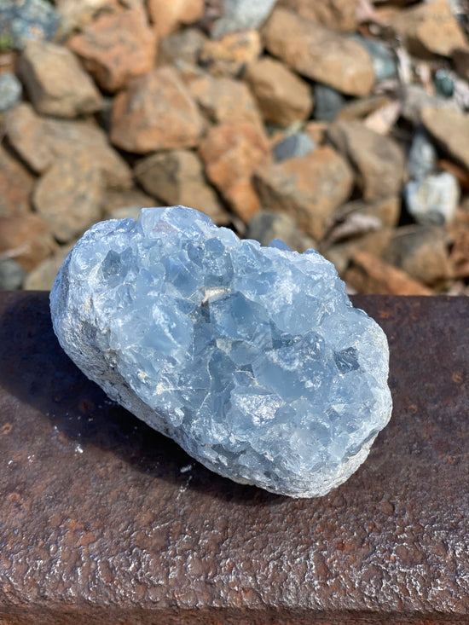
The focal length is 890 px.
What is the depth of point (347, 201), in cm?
37.9
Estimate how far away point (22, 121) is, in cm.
34.1
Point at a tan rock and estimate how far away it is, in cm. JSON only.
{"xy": [64, 144], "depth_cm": 34.6}
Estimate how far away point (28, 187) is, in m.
0.343
